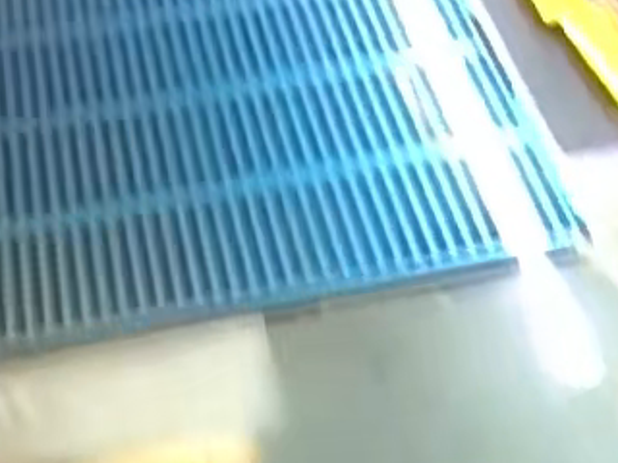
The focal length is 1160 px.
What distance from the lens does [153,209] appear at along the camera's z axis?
2.006ft

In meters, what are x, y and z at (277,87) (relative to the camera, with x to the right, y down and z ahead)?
(-0.019, -0.084, 0.682)

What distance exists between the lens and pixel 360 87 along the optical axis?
0.672 m

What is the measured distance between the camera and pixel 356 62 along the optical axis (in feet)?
2.245

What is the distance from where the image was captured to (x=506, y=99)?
2.146 ft

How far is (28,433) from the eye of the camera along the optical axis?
52.9 cm

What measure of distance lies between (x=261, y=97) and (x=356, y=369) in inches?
7.81

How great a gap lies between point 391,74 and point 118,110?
0.160 meters

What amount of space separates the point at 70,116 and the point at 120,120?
33 mm

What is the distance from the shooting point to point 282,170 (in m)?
0.620

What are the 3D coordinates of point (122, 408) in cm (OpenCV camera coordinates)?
(-8.7, 8.2, 53.4)

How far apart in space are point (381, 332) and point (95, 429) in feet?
0.463

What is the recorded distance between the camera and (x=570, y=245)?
0.580 metres

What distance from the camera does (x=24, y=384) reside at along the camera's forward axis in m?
0.537

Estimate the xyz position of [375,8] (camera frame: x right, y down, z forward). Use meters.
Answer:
(0.041, -0.140, 0.736)

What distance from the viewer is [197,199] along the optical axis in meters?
0.610

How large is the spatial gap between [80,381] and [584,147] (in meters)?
0.294
